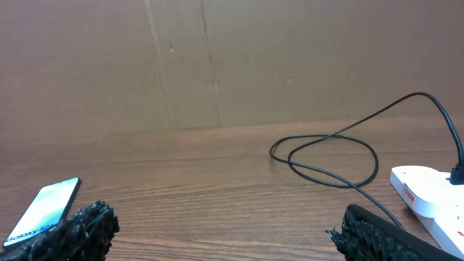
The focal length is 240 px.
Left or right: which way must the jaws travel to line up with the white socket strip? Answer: Right.
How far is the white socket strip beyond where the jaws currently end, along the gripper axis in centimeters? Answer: 13.7 cm.
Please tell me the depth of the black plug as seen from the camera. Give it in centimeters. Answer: 26.7 cm.
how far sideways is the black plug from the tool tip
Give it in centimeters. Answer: 25.9 cm to the right.
